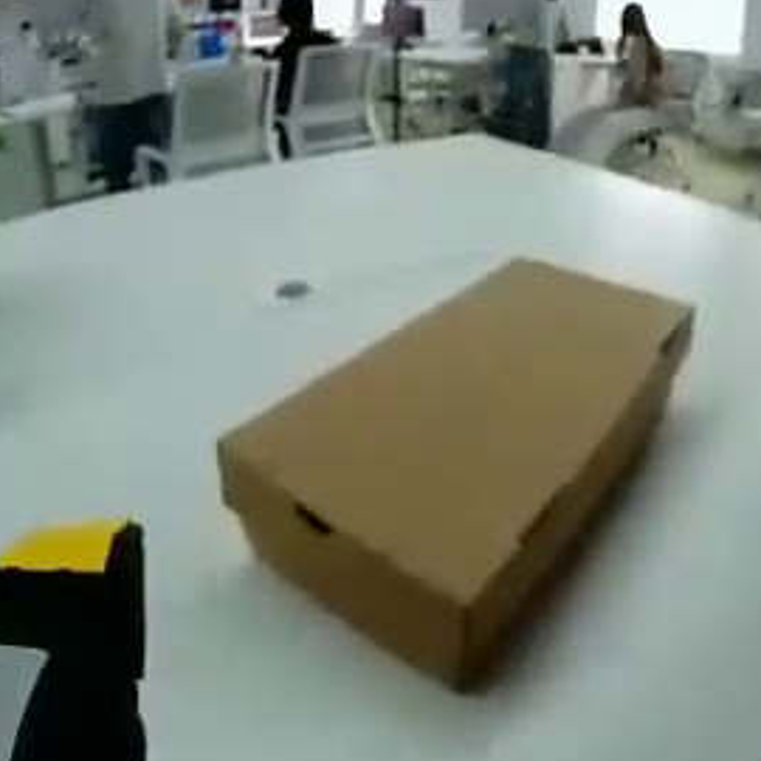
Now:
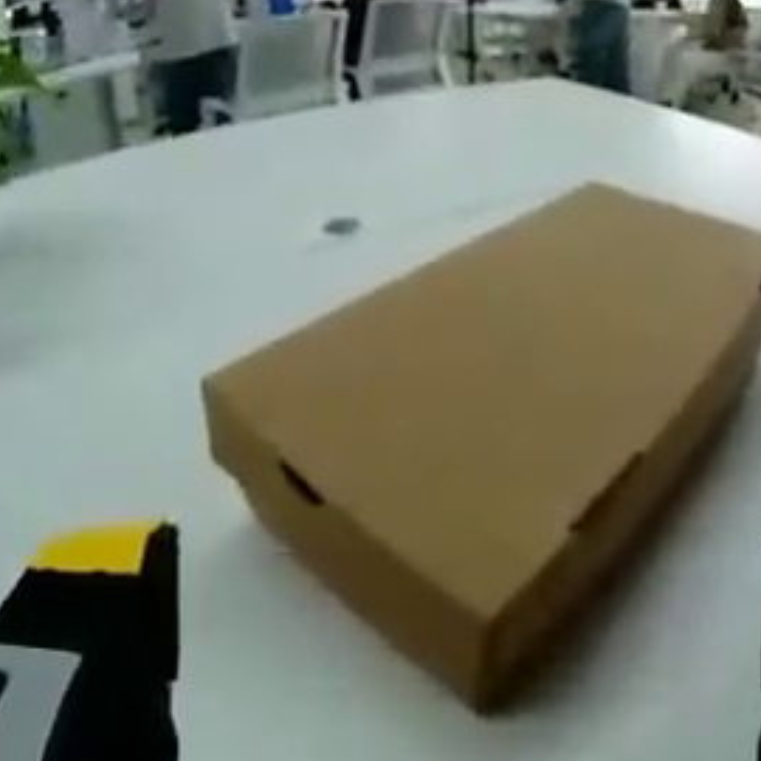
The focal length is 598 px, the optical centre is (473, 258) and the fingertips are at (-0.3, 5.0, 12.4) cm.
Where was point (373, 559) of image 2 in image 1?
[372, 574]
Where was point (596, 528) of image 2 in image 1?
[538, 539]
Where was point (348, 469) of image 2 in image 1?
[350, 505]
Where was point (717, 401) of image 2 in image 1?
[629, 440]
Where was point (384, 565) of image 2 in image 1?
[382, 576]
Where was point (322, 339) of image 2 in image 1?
[313, 406]
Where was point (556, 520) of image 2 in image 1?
[508, 531]
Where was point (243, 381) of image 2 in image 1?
[253, 441]
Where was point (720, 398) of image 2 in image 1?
[631, 438]
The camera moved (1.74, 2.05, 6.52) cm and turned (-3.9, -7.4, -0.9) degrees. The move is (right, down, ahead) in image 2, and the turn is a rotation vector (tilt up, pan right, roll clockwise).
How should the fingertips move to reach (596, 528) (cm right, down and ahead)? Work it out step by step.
Match in image 1: (538, 539)
Lens distortion: too large to triangulate
Estimated depth ≈ 18.1 cm
Right of the camera ≈ 4.1 cm
Down from the camera ≈ 9.0 cm
Offset = (right, down, depth) - fingertips = (4.1, 9.0, 18.1) - (-0.3, 5.0, 12.4) = (4.4, 4.0, 5.7) cm
Would closing now pinch that exact spot? no
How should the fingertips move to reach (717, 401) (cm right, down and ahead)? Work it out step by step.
Match in image 1: (629, 440)
Lens distortion: too large to triangulate
Estimated depth ≈ 27.2 cm
Right of the camera ≈ 12.0 cm
Down from the camera ≈ 7.1 cm
Offset = (right, down, depth) - fingertips = (12.0, 7.1, 27.2) - (-0.3, 5.0, 12.4) = (12.3, 2.1, 14.8) cm
Would closing now pinch that exact spot? no
